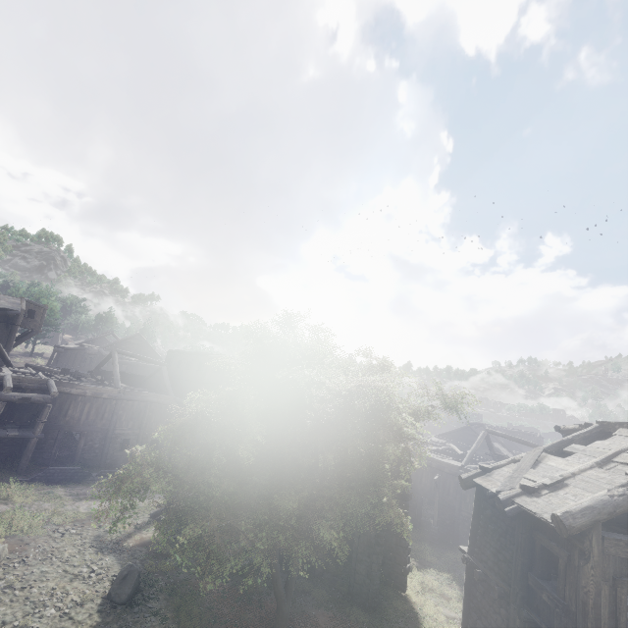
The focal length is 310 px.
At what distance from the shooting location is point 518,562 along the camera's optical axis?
984 cm

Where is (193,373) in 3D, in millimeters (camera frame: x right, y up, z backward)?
(-12681, -6263, -33125)

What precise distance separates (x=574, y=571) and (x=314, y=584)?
444 inches

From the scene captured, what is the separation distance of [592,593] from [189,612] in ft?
40.6

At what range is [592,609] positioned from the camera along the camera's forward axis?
7.68 metres

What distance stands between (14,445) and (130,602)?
16.5m

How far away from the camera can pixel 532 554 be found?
9719 mm

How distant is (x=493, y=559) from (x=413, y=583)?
9009 mm

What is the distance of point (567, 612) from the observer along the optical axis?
8.22 metres

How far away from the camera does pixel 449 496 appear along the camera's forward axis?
25.3 m

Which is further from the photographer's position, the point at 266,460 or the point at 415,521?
the point at 415,521

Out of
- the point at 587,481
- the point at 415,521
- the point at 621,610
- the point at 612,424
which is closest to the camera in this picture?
the point at 621,610

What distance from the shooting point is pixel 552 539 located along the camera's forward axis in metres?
9.15

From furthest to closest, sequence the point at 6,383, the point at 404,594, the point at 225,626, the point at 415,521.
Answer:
the point at 415,521 → the point at 6,383 → the point at 404,594 → the point at 225,626

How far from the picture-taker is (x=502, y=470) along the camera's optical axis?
12352 millimetres

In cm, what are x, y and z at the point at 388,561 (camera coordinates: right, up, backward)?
(399, -1334, -1691)

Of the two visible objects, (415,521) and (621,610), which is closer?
(621,610)

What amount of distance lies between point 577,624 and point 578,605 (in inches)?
18.1

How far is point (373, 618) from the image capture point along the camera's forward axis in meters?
13.4

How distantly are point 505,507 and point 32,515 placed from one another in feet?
66.1

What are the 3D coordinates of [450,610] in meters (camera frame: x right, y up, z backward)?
(6.98, -15.14, -16.02)

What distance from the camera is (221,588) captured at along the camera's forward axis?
1297cm

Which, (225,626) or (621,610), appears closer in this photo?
(621,610)
